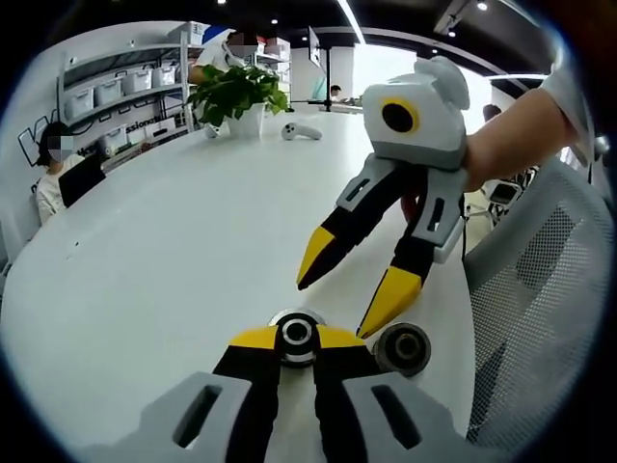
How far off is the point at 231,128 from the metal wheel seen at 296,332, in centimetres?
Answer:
around 74.5 cm
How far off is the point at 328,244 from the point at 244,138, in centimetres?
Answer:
around 66.2 cm
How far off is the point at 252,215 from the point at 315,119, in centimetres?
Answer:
around 105.2 cm
